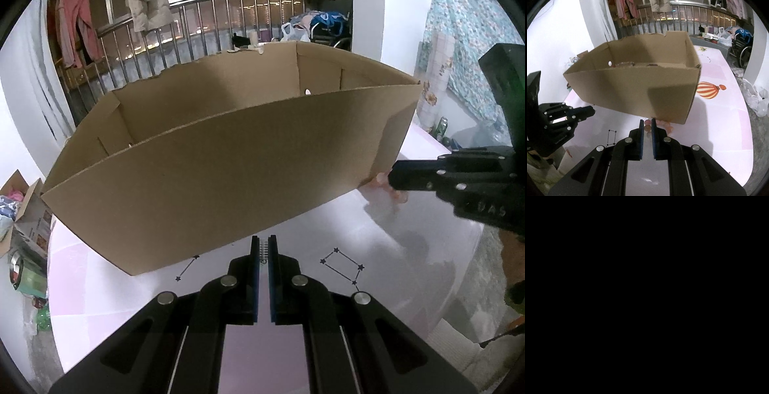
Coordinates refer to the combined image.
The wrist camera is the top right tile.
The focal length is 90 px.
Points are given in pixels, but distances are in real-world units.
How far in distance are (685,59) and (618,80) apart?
239 millimetres

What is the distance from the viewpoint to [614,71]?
0.322ft

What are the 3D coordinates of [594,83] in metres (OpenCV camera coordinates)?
(-0.086, -0.024, 0.133)

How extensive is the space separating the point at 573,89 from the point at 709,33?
129.2cm

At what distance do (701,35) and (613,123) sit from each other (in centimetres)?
137.6

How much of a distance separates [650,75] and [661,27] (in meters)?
2.269

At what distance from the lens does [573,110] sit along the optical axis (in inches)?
5.28

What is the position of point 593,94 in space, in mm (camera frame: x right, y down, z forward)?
(-115, -7, 172)

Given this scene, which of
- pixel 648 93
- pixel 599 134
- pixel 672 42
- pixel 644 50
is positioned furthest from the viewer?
pixel 644 50

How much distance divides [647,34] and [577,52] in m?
1.537

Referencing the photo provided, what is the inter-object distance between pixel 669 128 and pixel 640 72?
0.106 metres

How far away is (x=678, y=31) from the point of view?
204 millimetres

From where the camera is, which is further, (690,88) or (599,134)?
(599,134)

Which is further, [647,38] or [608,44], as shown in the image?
[608,44]

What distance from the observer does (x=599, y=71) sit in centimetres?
10.5

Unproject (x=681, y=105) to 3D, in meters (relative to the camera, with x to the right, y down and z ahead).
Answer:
(0.042, 0.009, 0.112)

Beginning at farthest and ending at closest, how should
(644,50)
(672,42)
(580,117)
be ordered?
(644,50) → (672,42) → (580,117)

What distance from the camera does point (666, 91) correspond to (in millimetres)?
101

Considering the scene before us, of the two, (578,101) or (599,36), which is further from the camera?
(599,36)

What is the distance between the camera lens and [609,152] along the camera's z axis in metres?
0.064

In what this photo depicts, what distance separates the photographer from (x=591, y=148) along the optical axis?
0.471 ft

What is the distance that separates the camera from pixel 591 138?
160 mm

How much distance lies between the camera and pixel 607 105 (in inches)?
7.49
